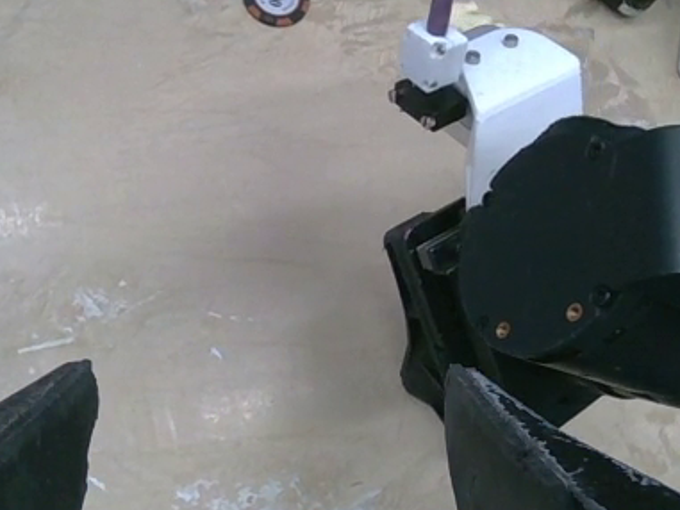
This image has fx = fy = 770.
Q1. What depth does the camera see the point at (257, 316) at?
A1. 391 millimetres

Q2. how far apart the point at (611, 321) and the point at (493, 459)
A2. 68 millimetres

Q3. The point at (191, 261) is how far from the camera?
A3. 393 millimetres

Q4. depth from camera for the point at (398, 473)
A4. 383 millimetres

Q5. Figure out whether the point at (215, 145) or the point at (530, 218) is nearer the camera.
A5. the point at (530, 218)

